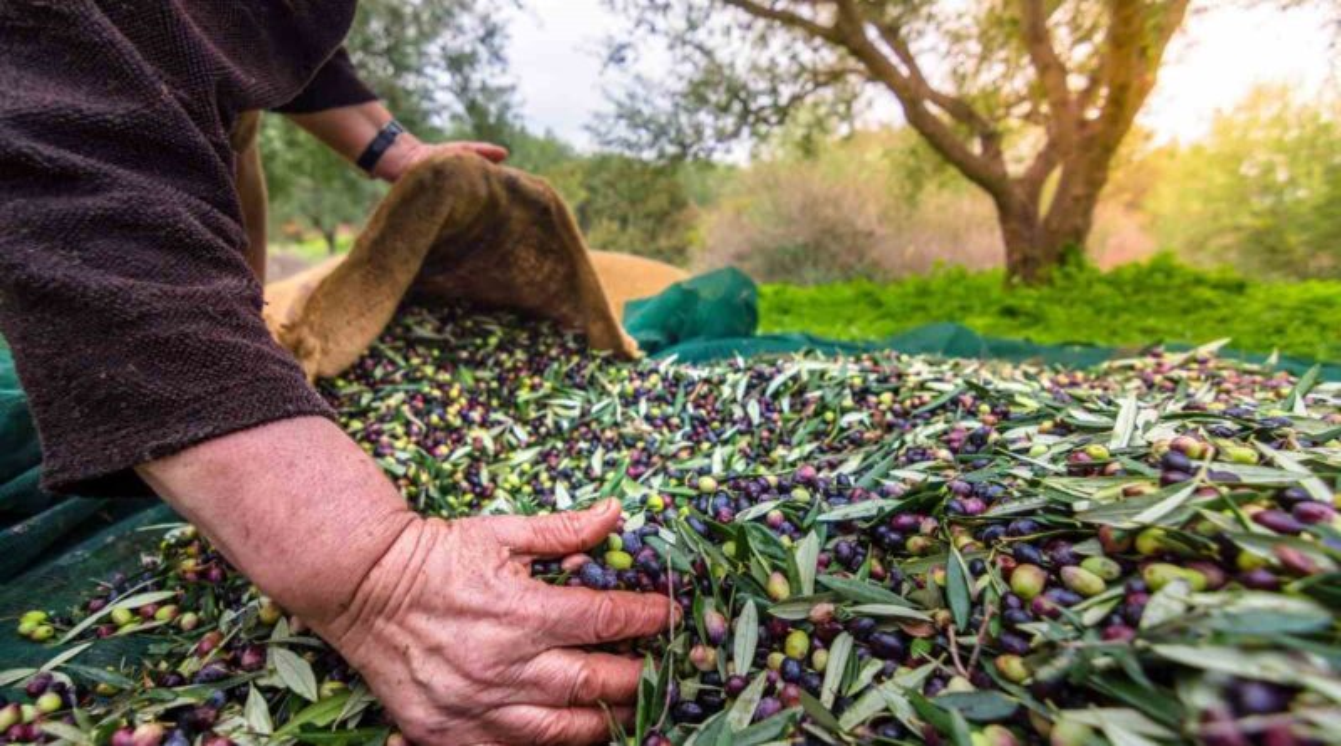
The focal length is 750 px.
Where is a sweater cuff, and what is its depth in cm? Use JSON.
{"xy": [173, 440], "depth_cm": 39.5}
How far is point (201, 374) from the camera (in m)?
0.404
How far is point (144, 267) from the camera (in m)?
0.404
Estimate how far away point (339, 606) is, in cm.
41.7
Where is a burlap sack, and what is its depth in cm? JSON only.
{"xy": [456, 262], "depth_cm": 97.6}
